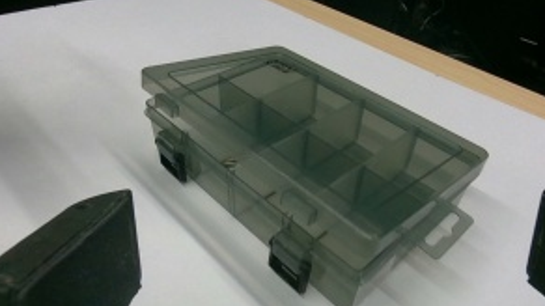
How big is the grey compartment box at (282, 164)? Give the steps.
Physical span ~ 20.6 cm
Endpoints: (152, 97), (444, 247)
Apparent span = sqrt((444 - 152)**2 + (247 - 97)**2) = 328 px
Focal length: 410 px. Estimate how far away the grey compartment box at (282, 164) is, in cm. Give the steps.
Depth = focal length * physical span / apparent span = 410 * 20.6 / 328 = 25.8 cm
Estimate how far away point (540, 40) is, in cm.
167.2
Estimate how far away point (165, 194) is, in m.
0.276
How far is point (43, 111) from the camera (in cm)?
33.9
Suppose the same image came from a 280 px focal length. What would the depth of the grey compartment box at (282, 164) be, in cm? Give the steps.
Depth = focal length * physical span / apparent span = 280 * 20.6 / 328 = 17.6 cm
